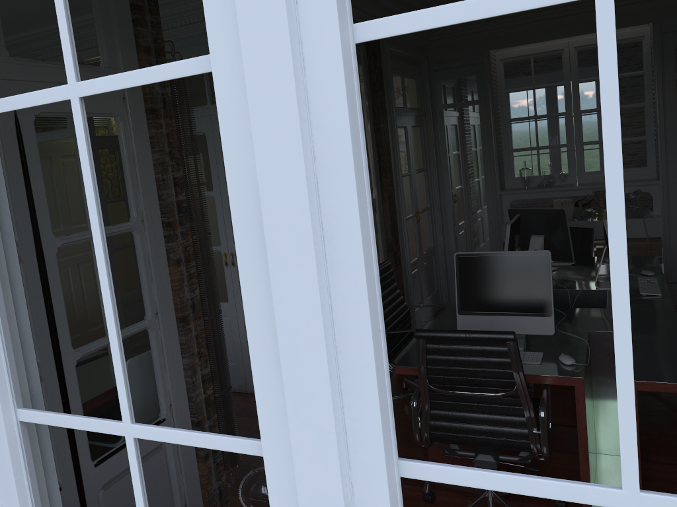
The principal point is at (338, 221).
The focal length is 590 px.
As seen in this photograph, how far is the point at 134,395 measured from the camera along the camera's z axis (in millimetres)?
2464

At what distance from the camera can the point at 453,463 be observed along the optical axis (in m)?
3.26

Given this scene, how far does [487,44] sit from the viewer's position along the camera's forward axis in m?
5.97

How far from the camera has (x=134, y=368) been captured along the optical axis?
2472 mm

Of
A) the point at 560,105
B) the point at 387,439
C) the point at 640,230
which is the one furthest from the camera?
the point at 560,105

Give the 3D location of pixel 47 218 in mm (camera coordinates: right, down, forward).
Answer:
(-1050, -10, 2110)

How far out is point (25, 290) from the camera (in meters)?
2.03

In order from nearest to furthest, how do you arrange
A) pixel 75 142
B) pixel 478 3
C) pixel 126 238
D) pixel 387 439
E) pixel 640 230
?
pixel 478 3, pixel 387 439, pixel 75 142, pixel 126 238, pixel 640 230

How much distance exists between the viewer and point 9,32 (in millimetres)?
4514

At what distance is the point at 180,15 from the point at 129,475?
10.3ft

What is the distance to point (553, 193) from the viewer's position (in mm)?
6099

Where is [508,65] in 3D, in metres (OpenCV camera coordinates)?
(1.82, -1.66, 6.25)

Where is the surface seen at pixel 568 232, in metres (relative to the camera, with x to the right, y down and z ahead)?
(1.70, 0.08, 4.31)

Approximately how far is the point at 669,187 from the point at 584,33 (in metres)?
1.66

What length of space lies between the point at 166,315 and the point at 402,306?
1891 mm

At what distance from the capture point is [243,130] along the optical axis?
0.75 m

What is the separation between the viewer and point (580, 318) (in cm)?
330

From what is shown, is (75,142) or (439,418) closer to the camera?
(75,142)

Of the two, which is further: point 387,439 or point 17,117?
point 17,117

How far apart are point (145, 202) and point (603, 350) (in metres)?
2.41

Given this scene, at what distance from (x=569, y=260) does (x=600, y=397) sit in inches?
57.3

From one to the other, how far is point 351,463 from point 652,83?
19.8 feet
